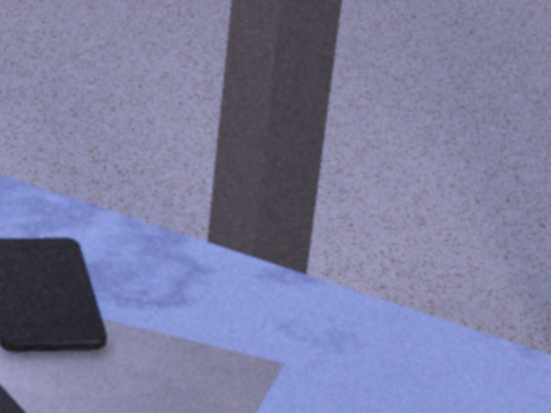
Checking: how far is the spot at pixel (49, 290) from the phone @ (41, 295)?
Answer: 0.01 m
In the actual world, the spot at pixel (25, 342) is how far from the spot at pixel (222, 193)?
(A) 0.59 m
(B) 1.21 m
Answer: B
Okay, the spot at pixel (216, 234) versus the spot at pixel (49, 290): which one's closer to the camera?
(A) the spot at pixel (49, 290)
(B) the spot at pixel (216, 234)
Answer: A
